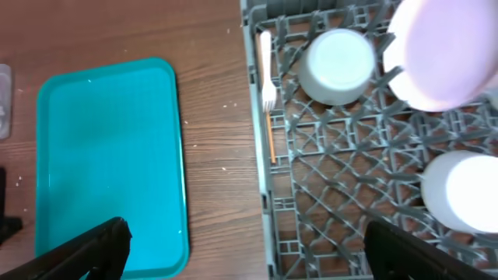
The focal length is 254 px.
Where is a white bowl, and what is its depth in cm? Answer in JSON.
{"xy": [338, 66], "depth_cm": 36.6}
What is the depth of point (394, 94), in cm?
42.1
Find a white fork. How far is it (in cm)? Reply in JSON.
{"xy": [267, 70], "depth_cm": 43.8}
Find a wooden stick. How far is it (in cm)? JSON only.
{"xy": [270, 136], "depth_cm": 43.7}
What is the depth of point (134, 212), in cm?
47.6
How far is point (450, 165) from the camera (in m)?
0.34
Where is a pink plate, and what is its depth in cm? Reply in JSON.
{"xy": [443, 54], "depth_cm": 33.7}
